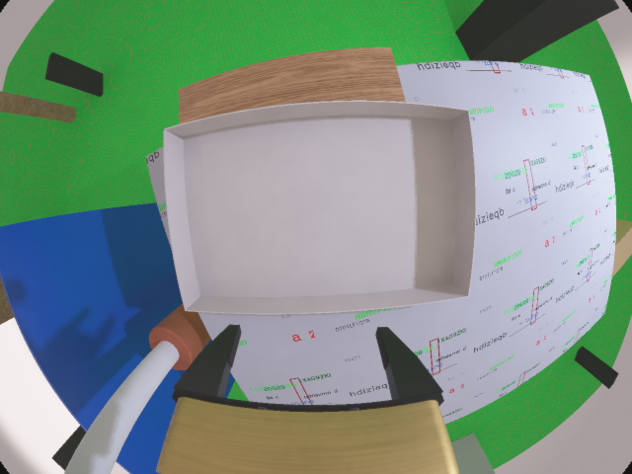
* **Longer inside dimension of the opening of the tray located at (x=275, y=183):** 36.2 cm
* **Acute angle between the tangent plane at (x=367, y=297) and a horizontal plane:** 89 degrees
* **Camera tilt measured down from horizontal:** 80 degrees
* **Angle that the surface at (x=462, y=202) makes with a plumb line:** 0 degrees
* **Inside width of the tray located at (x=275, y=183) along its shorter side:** 22.7 cm
